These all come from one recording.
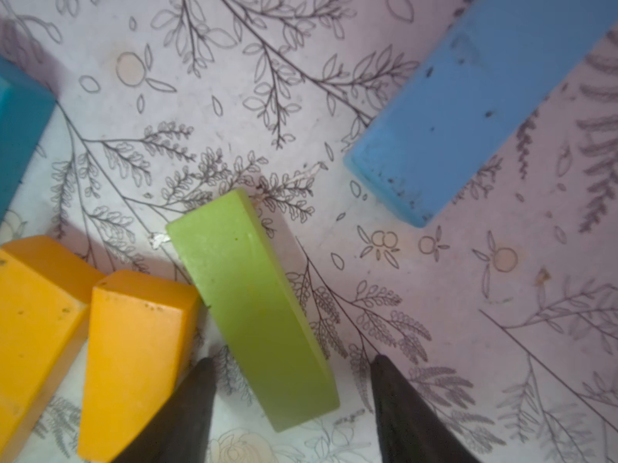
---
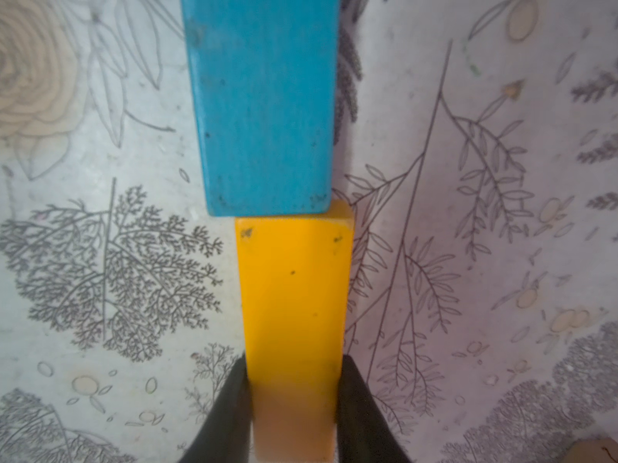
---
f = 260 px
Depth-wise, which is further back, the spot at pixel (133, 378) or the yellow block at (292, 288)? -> the spot at pixel (133, 378)
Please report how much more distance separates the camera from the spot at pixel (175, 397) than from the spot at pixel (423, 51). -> 3.1 cm
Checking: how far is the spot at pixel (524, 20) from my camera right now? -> 6.9 cm
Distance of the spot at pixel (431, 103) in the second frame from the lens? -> 7.3 cm
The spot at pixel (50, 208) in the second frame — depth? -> 6.6 cm
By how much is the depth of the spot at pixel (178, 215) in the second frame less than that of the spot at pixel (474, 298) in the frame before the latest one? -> 2.4 cm
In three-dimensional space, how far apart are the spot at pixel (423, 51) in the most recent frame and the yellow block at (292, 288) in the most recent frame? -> 6.6 cm
